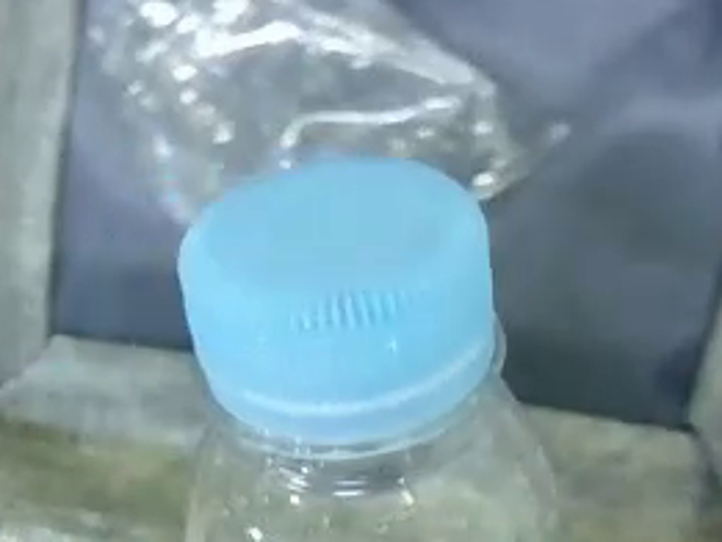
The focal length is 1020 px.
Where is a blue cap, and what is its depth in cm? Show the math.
Pixel: (333, 277)
Opposite edges: (192, 329), (491, 275)
Size in pixels = √((491 - 192)² + (329 - 275)²) = 304 px
Real size ≈ 3.0 cm
Depth = focal length × real size / size in pixels = 1020 × 3.0 / 304 = 10.1 cm
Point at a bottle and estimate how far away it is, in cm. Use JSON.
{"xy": [372, 535], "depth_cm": 10.4}
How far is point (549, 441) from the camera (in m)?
0.322
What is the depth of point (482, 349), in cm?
10.0
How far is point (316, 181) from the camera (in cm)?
10.7
